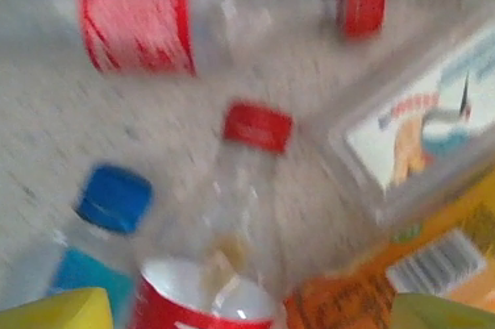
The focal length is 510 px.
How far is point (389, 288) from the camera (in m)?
0.197
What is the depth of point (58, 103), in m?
0.270
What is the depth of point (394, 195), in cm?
19.3
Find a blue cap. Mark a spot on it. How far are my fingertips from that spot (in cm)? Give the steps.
Where the fingertips would meet: pixel (247, 317), depth ~ 9.3 cm
Blue cap: pixel (116, 199), depth ~ 22.5 cm
Forward = object depth - fingertip depth = 22.5 - 9.3 = 13.2 cm
Right of the fingertips ~ -5.6 cm
Down from the fingertips ~ -0.4 cm
Total distance = sqrt(forward**2 + right**2 + down**2) = sqrt(13.2**2 + (-5.6)**2 + (-0.4)**2) = 14.3 cm
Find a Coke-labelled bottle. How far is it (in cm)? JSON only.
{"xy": [209, 288], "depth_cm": 21.8}
